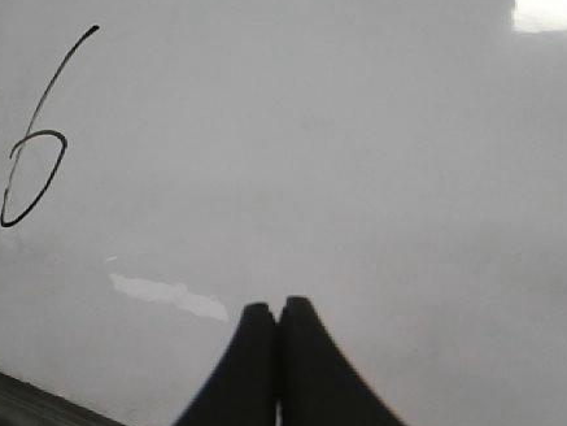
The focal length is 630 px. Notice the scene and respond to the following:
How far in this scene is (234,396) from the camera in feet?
0.271

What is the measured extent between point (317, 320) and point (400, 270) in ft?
0.403

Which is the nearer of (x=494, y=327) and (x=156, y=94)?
(x=494, y=327)

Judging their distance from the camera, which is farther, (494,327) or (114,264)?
(114,264)

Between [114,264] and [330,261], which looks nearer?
[330,261]

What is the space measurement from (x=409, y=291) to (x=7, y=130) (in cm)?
23.4

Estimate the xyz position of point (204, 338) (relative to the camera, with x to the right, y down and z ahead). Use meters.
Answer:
(-0.031, 0.049, 0.254)

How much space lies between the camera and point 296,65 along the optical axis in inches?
10.24

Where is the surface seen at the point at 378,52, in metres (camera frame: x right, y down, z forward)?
(0.037, -0.062, 0.244)

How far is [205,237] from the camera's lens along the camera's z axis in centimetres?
26.3

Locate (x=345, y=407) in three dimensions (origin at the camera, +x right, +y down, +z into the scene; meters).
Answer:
(0.008, 0.024, 0.080)

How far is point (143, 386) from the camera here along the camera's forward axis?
26.2cm

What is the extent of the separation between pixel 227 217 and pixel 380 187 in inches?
2.59

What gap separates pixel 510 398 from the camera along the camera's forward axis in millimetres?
199

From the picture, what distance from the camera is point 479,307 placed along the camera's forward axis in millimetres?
208

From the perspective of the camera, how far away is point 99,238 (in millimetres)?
290

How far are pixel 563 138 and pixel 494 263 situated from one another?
0.046m

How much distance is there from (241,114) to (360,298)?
9.4 cm

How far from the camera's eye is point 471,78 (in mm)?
225

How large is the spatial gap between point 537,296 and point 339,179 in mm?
80

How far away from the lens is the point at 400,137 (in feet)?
0.764

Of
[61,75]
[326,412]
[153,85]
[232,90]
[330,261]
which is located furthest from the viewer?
[61,75]

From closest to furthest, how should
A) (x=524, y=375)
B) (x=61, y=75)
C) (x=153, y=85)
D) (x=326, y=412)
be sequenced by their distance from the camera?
1. (x=326, y=412)
2. (x=524, y=375)
3. (x=153, y=85)
4. (x=61, y=75)
